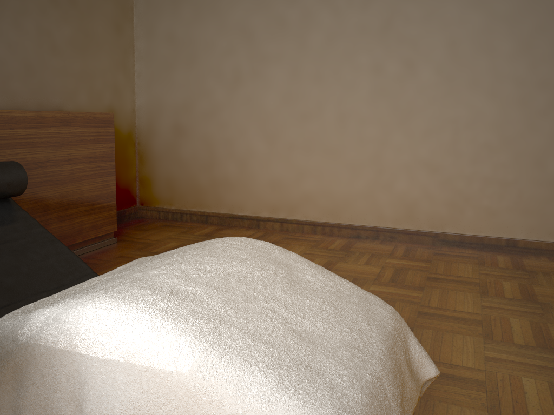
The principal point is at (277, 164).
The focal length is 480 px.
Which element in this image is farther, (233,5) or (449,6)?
(233,5)

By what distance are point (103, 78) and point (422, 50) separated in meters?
2.40

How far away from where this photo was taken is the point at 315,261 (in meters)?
2.90

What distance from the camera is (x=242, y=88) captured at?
3731mm

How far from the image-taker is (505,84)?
3048 mm

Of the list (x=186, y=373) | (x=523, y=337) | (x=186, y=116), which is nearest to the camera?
(x=186, y=373)

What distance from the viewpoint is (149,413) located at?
32.6 inches

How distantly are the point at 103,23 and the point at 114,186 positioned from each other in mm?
1349

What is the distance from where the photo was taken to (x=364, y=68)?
3367 mm

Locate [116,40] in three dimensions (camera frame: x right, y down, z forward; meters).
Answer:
(-1.30, -1.01, 3.86)

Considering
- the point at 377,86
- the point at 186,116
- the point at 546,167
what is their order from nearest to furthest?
1. the point at 546,167
2. the point at 377,86
3. the point at 186,116

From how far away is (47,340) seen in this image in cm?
93

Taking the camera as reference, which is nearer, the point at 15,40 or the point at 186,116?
the point at 15,40

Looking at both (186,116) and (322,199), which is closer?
(322,199)

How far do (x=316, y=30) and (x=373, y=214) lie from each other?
1.40 meters

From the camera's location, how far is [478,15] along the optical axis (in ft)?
10.1

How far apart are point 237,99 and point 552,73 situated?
85.2 inches

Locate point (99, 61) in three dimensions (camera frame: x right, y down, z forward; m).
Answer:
(-1.37, -0.79, 3.69)

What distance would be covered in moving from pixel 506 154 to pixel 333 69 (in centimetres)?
129

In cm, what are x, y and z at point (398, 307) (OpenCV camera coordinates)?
(56, 66, 219)

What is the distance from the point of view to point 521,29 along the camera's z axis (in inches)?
118

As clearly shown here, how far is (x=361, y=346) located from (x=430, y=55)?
8.53 ft

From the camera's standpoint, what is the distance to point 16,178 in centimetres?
168
